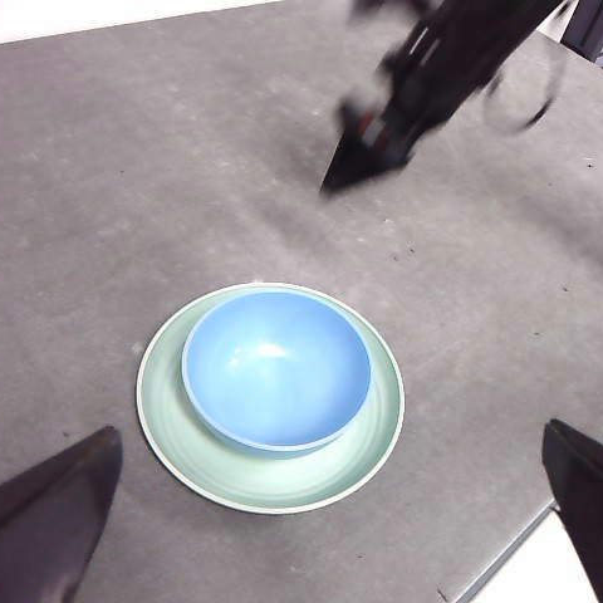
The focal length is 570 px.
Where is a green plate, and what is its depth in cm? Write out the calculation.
Location: (382, 405)
Edge pixels: (136, 398), (403, 398)
Apparent size = 403 - 136 = 267 px
Real size: about 20.5 cm
Depth = focal length * real size / apparent size = 570 * 20.5 / 267 = 43.8 cm
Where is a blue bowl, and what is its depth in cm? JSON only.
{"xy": [278, 368], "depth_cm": 46.3}
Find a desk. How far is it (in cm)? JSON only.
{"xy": [73, 214], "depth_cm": 53.9}
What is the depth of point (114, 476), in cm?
12.1
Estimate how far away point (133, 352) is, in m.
0.456
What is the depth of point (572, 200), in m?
0.706
